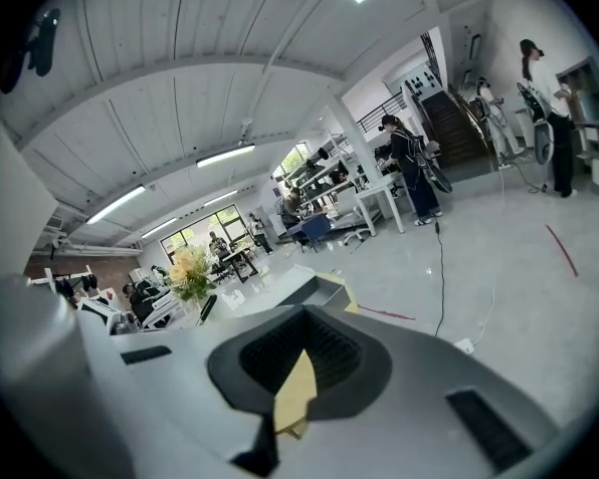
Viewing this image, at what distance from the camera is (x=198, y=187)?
11.816 feet

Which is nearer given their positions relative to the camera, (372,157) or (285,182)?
(372,157)

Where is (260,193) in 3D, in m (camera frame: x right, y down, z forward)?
(-1.386, -1.638, 5.179)

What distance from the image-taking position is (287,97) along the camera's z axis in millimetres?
2094

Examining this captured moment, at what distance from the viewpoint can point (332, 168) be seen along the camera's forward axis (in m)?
2.758

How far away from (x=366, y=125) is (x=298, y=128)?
16.798ft

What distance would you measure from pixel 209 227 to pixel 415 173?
529.0 centimetres

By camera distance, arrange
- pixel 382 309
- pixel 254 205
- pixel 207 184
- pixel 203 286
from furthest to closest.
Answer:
pixel 254 205
pixel 207 184
pixel 382 309
pixel 203 286

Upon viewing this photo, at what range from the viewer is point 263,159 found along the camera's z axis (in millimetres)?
4210

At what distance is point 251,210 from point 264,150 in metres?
2.137

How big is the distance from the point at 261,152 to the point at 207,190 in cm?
195.1

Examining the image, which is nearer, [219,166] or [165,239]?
[219,166]

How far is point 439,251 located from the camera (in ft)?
3.858

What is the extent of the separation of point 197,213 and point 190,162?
2.396 meters

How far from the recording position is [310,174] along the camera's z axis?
3.250 metres

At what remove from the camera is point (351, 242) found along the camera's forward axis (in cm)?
261.0

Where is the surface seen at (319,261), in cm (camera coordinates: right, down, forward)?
(33.5, 38.0, 257.0)

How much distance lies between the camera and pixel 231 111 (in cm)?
185.3

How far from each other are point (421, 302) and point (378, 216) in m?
2.235

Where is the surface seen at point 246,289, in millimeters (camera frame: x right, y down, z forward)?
(-1107, 1059, 3042)

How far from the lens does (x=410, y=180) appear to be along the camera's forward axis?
1642 mm

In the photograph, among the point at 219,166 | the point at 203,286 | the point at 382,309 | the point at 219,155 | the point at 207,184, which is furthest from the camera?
the point at 207,184

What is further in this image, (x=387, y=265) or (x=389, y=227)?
(x=389, y=227)
